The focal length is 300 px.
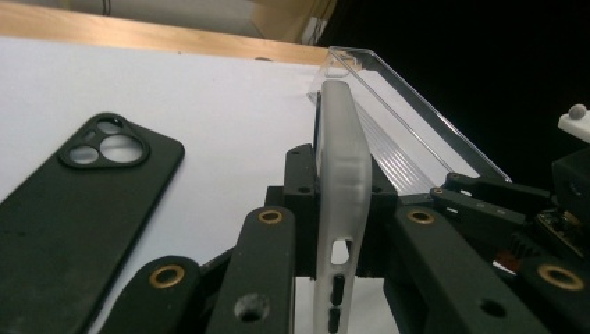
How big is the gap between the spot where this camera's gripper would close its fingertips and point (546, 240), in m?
0.105

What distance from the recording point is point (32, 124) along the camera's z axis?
0.224 m

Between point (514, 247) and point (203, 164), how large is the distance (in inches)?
8.85

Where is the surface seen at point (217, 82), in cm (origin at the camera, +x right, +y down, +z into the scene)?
(-9.0, -9.9, 35.6)

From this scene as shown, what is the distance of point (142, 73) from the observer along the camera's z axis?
12.34 inches

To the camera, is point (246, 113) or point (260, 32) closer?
point (246, 113)

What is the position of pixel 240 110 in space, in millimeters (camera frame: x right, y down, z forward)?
(-60, -63, 338)

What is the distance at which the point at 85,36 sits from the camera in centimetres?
34.9

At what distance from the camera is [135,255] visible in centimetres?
19.4

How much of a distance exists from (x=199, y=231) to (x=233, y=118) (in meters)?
0.142

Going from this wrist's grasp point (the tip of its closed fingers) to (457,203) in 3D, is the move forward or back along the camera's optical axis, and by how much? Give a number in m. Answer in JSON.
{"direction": "forward", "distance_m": 0.055}

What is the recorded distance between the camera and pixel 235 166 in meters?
0.281

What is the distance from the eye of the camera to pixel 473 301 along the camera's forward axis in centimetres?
5.0

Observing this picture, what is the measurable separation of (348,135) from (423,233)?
0.032m

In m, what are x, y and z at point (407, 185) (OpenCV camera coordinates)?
(0.140, 0.024, 0.371)

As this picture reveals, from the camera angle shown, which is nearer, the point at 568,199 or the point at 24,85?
the point at 568,199

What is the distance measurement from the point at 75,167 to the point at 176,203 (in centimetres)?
7.0

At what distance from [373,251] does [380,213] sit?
12 millimetres

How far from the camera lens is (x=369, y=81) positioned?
427 mm

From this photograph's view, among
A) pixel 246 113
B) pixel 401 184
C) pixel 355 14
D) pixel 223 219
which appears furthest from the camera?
pixel 355 14

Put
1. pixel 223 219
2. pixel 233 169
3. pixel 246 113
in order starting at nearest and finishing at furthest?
pixel 223 219
pixel 233 169
pixel 246 113

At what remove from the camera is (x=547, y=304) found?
5.6 cm

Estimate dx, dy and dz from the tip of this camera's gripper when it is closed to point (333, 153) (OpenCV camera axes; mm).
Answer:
(0, -10, -34)

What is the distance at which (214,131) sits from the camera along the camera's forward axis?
29.9 cm

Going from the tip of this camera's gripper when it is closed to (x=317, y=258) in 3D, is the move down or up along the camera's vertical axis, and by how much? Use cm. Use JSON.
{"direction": "down", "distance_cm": 2.0}

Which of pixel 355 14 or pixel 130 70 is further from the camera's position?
pixel 355 14

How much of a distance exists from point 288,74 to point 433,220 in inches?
15.66
